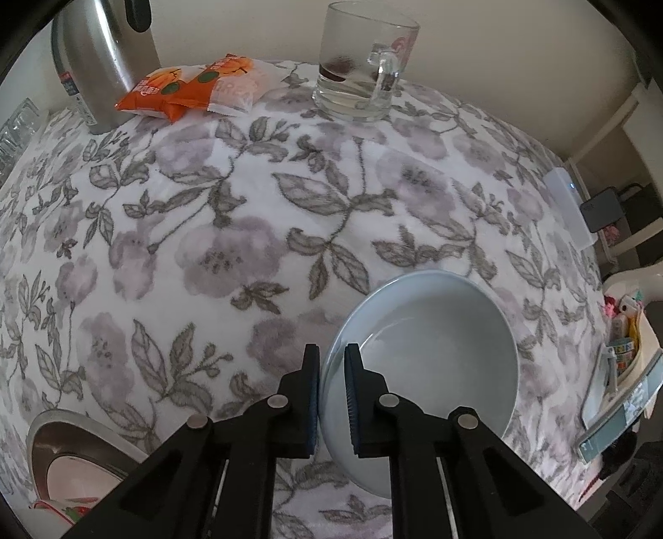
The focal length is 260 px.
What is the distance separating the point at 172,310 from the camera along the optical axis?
0.492 feet

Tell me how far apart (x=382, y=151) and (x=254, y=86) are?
14.0 cm

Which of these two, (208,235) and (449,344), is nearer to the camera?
(449,344)

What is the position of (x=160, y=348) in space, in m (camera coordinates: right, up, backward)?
(-0.115, -0.052, -0.140)

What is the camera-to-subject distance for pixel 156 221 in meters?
0.168

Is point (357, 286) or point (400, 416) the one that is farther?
point (357, 286)

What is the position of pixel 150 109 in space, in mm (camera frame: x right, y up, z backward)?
(-192, 176, -185)

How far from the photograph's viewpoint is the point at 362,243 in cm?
18.1

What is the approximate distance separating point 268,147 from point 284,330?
0.151 m

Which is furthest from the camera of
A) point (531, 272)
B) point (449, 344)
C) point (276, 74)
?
point (276, 74)

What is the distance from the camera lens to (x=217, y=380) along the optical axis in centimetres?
14.0

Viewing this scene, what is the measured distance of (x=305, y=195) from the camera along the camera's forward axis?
188 mm

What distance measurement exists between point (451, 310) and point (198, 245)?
6.70 inches

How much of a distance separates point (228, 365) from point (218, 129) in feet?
0.666

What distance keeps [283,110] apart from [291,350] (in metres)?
0.219

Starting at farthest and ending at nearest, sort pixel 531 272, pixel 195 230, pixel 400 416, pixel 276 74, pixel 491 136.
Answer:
1. pixel 491 136
2. pixel 276 74
3. pixel 531 272
4. pixel 195 230
5. pixel 400 416

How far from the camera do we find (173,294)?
153mm

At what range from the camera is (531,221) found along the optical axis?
0.222 meters

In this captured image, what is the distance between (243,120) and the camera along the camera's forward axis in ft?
0.670

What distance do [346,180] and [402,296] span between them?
4.43 inches

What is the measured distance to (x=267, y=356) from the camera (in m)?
0.150

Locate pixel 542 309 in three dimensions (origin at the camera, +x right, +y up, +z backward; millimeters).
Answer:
(207, -35, -188)

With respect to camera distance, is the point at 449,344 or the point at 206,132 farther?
the point at 206,132
